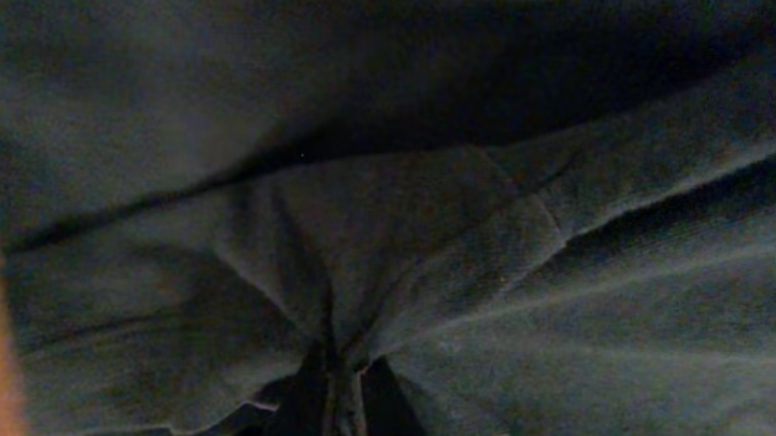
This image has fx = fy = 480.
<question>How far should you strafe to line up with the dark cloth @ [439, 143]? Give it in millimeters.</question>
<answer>right 21 millimeters</answer>
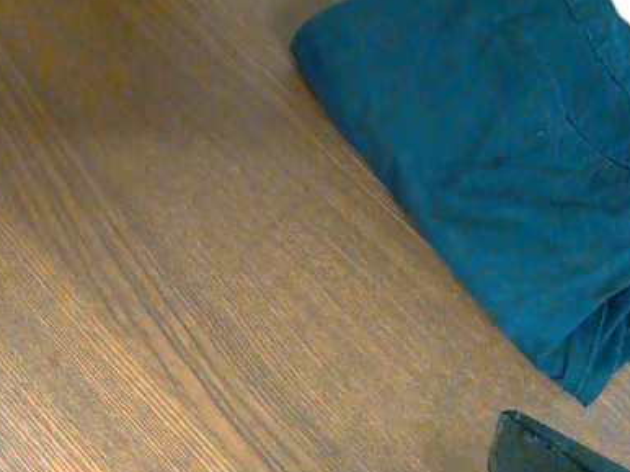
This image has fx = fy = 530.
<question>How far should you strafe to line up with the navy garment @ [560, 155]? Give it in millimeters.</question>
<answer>right 196 millimeters</answer>
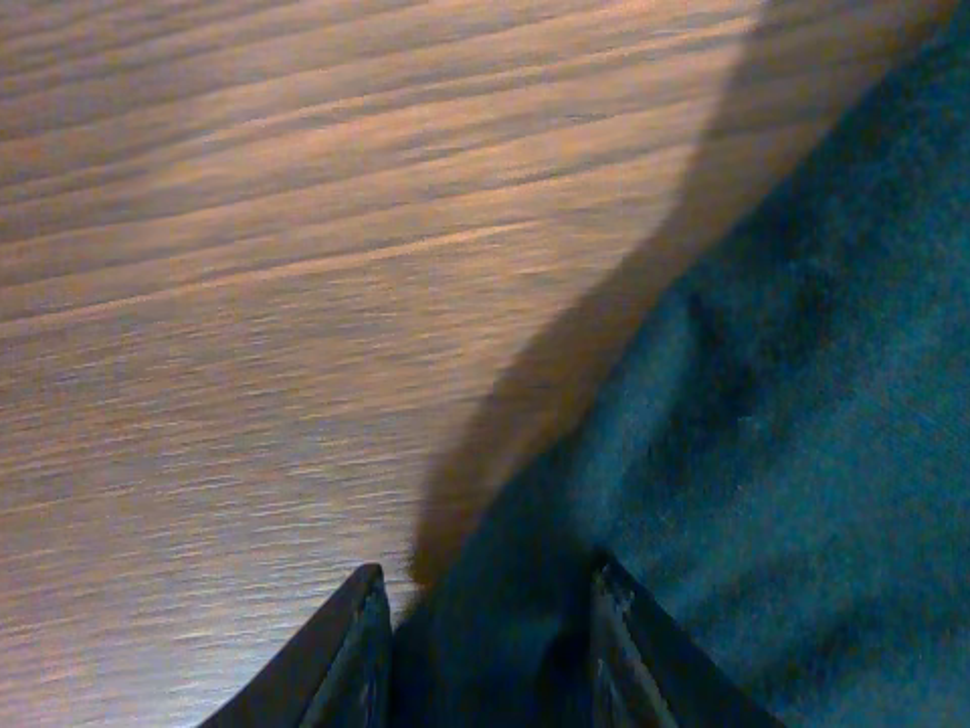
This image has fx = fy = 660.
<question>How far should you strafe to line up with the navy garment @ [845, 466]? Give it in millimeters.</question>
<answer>right 50 millimeters</answer>
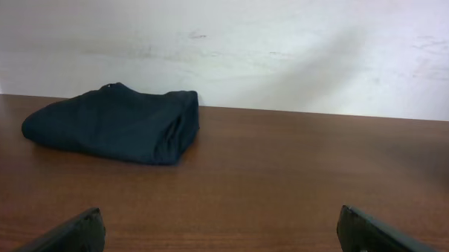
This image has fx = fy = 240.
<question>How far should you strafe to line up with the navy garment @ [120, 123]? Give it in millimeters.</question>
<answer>left 179 millimeters</answer>
